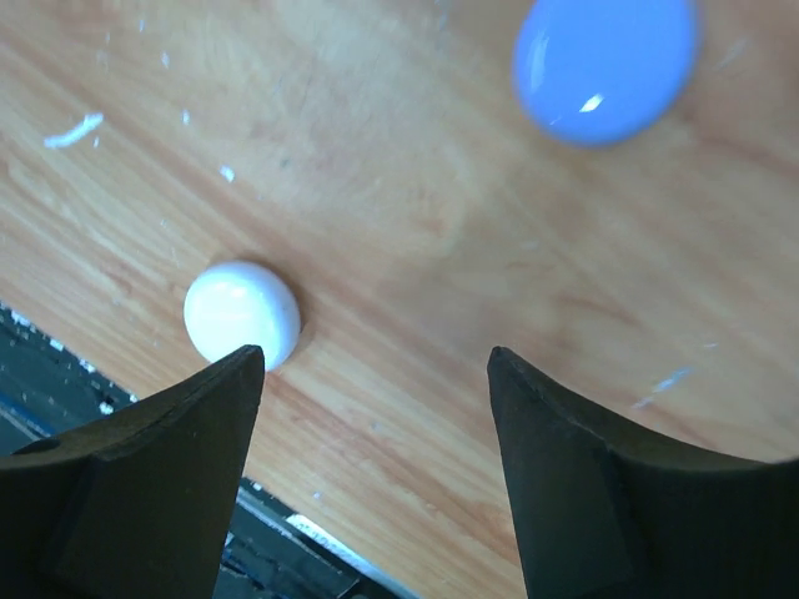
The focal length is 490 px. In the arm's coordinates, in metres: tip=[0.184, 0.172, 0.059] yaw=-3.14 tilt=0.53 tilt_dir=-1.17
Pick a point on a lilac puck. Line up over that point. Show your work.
Lilac puck: pixel (606, 63)
Going straight down, the gripper lands at: (409, 297)
Offset right in the image ≈ 0.059 m
Offset up in the image ≈ 0.084 m
Image right, in the arm's axes = (cos(yaw), sin(yaw)) = (cos(-3.14), sin(-3.14)) = (-1.000, -0.002)
Image up, in the arm's axes = (-sin(yaw), cos(yaw)) = (0.002, -1.000)
Move = offset right × image right + offset up × image up = 0.059 × (-1.000, -0.002) + 0.084 × (0.002, -1.000) = (-0.059, -0.084) m
New position = tip + move = (0.184, 0.172) + (-0.059, -0.084) = (0.125, 0.088) m
Length of the move = √((-0.059)² + (-0.084)²) = 0.103 m
Lined up already (within 0.02 m)? 0.103 ≥ 0.02, so no
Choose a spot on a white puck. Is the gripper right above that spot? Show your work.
White puck: pixel (241, 312)
Going straight down, the gripper lands at: (409, 297)
Offset right in the image ≈ -0.065 m
Offset up in the image ≈ -0.006 m
Image right, in the arm's axes = (cos(yaw), sin(yaw)) = (cos(-3.14), sin(-3.14)) = (-1.000, -0.002)
Image up, in the arm's axes = (-sin(yaw), cos(yaw)) = (0.002, -1.000)
Move = offset right × image right + offset up × image up = -0.065 × (-1.000, -0.002) + (-0.006) × (0.002, -1.000) = (0.065, 0.006) m
New position = tip + move = (0.184, 0.172) + (0.065, 0.006) = (0.249, 0.178) m
Length of the move = √(0.065² + 0.006²) = 0.065 m
Lined up (within 0.02 m)? 0.065 ≥ 0.02, so no
